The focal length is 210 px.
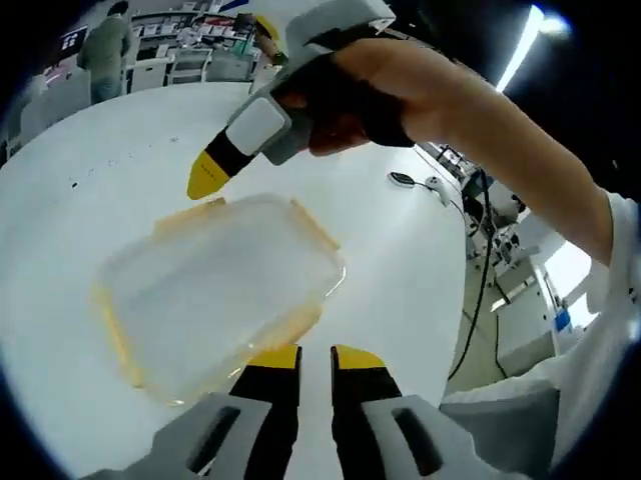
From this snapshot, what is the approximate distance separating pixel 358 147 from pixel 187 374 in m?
0.71

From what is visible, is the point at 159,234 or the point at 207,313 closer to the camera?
the point at 207,313

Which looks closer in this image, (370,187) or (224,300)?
(224,300)

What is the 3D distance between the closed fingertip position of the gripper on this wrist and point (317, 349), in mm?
82

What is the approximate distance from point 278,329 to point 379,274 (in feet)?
0.54

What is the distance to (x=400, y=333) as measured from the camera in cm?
23.8

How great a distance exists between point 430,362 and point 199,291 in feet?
0.96

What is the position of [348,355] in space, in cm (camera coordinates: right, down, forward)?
(1.6, 5.5, 9.7)

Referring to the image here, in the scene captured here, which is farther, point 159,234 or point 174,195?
point 174,195

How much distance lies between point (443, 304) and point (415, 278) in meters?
0.07

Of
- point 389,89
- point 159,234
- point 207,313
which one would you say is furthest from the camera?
point 159,234

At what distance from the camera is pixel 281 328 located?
0.19 meters

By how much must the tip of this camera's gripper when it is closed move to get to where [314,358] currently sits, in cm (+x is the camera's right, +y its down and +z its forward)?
(0.1, 5.5, 5.9)

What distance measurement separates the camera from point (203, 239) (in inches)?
8.36

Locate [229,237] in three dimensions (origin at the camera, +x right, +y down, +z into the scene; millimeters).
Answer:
(-100, -12, 229)

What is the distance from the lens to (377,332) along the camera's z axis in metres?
0.23

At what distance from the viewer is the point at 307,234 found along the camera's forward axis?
28.1 cm

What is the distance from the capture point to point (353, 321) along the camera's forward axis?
8.88 inches

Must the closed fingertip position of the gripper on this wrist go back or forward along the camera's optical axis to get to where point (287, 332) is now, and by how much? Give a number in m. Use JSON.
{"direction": "forward", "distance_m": 0.065}

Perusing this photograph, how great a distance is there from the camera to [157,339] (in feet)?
0.43

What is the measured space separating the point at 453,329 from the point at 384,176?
0.43m

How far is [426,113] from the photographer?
0.09 metres

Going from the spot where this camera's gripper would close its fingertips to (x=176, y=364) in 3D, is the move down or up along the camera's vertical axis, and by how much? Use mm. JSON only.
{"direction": "down", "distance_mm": 47}

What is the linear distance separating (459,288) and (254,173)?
1.477ft

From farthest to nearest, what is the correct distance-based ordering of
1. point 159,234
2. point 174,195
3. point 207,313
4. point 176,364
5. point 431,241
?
point 431,241 → point 174,195 → point 159,234 → point 207,313 → point 176,364

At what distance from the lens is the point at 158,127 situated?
12.04 inches

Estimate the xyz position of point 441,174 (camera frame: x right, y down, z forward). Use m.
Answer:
(0.751, -0.443, 1.066)
